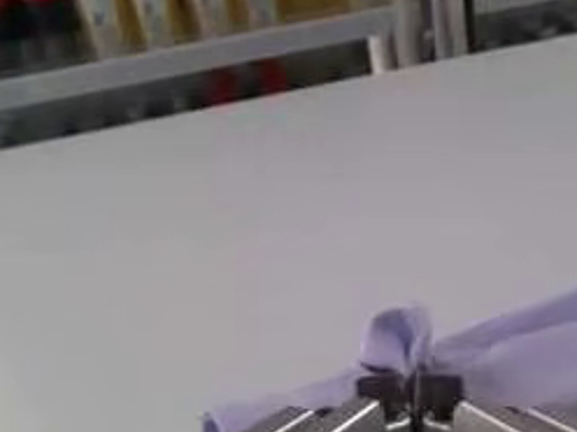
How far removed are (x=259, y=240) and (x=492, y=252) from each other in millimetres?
120

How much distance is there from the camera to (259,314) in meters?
0.340

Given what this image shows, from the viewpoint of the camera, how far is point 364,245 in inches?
14.90

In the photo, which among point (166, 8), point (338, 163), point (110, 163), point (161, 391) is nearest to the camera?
point (161, 391)

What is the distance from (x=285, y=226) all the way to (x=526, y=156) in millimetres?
149

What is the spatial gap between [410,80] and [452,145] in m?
0.126

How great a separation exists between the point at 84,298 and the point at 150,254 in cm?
4.4

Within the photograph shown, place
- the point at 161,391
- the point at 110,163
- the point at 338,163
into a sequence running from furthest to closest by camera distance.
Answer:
1. the point at 110,163
2. the point at 338,163
3. the point at 161,391

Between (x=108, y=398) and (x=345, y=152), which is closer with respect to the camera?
(x=108, y=398)

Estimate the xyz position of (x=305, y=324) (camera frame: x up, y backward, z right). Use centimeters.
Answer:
(-4.6, -32.9, 0.8)

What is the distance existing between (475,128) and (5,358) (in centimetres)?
30.1

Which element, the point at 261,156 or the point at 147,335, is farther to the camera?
the point at 261,156

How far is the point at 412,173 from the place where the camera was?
44.1 cm

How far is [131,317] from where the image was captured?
0.355 m

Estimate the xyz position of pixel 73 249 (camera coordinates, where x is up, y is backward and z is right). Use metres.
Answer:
(-0.018, -0.423, -0.114)

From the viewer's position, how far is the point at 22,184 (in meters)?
0.516

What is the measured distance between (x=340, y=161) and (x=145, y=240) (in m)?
0.128

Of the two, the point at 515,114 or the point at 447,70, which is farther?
the point at 447,70

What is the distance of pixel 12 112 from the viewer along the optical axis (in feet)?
4.305

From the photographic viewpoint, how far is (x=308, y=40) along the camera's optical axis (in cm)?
109.2

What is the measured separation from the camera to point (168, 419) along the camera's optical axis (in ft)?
0.956

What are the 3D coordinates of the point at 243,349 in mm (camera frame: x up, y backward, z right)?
(-55, -320, -18)

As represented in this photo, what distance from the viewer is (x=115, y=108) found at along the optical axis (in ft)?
4.430
